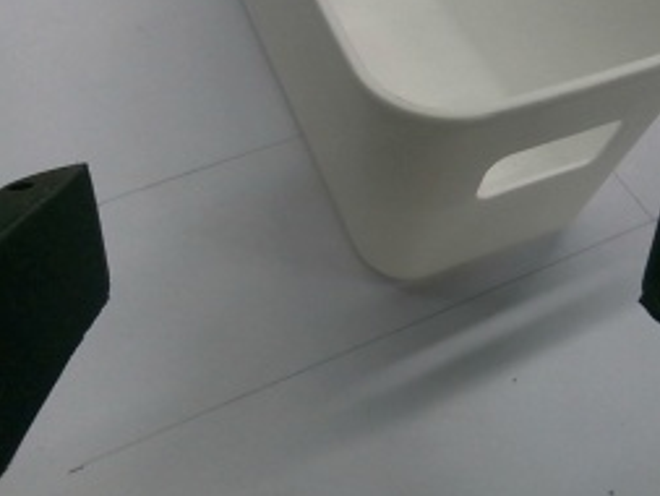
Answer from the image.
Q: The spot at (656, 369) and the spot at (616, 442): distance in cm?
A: Approximately 3.0 centimetres.
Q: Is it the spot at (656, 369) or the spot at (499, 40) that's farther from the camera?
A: The more distant is the spot at (499, 40).
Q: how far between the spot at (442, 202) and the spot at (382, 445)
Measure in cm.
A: I get 7.9 centimetres.
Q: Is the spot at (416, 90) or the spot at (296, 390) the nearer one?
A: Pretty sure it's the spot at (296, 390).
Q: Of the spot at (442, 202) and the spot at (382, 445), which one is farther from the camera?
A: Looks like the spot at (382, 445).
